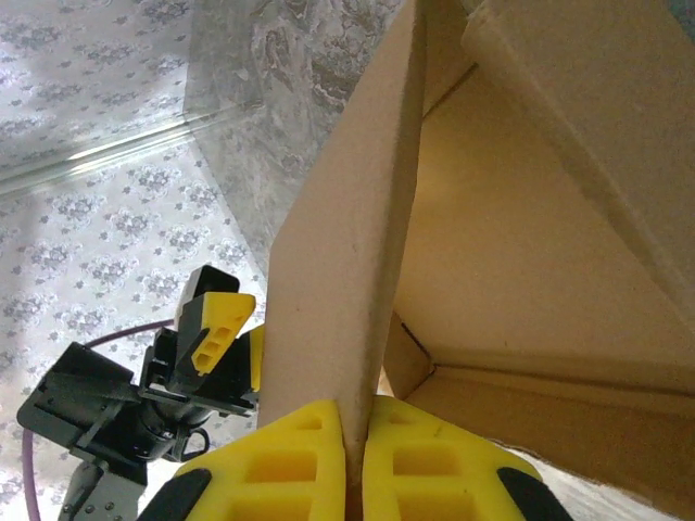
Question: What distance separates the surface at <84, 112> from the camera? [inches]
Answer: 22.6

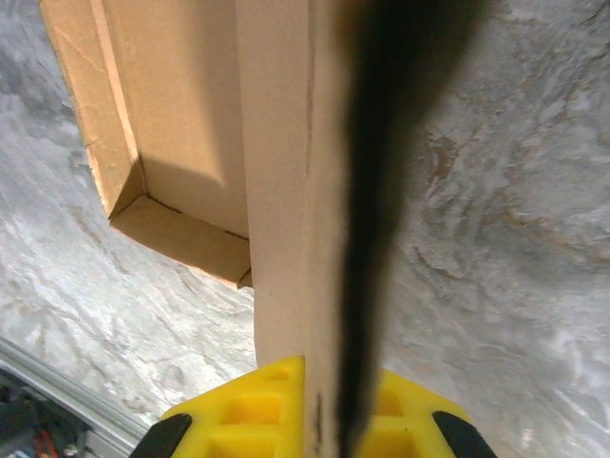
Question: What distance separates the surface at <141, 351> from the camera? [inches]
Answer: 16.6

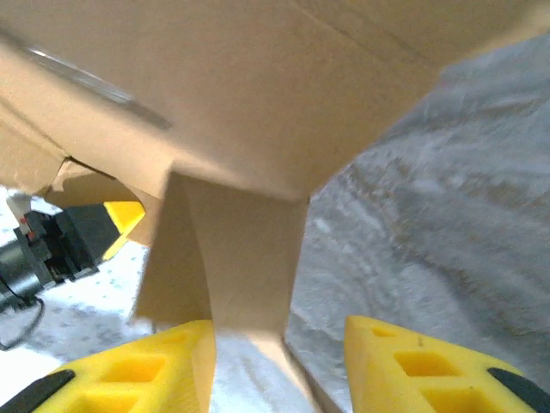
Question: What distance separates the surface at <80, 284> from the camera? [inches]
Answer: 27.3

